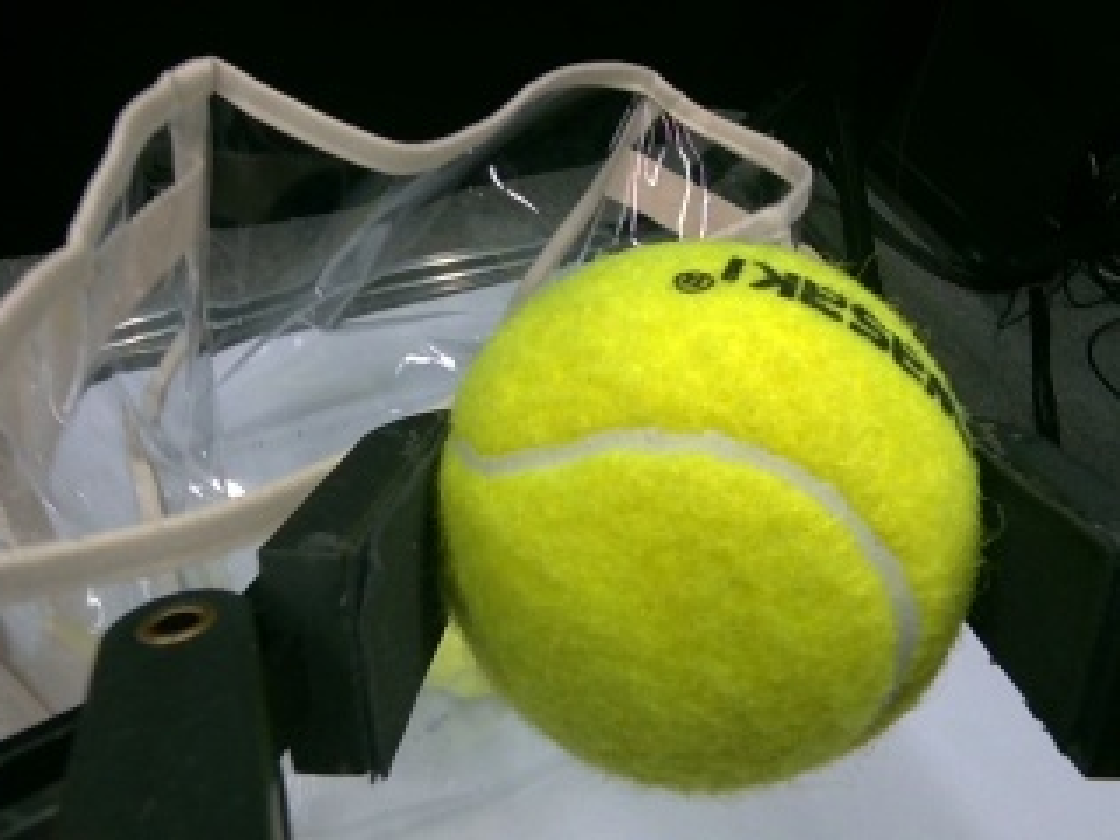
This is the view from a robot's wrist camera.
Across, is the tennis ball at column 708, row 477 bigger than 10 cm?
No
